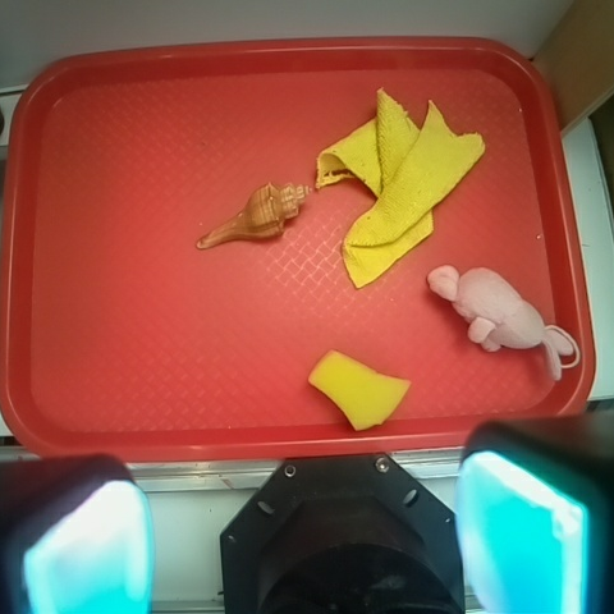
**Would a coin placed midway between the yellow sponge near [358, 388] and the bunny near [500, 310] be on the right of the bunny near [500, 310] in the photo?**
no

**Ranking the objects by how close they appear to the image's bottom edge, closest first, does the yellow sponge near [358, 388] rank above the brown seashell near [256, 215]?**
yes

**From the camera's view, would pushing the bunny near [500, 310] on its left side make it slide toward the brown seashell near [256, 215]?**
no

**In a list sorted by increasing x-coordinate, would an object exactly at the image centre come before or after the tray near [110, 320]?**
after

